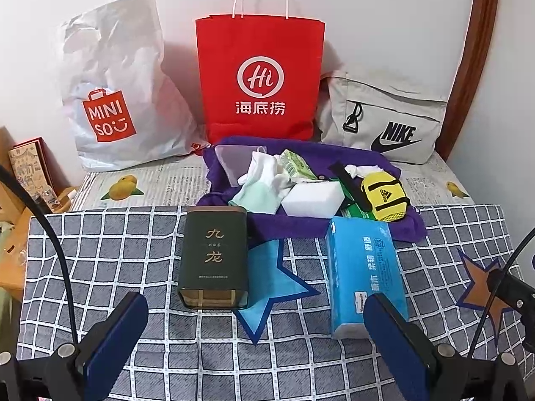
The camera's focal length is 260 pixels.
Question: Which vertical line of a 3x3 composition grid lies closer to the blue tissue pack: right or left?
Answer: Right

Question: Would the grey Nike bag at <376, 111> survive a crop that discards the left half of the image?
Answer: Yes

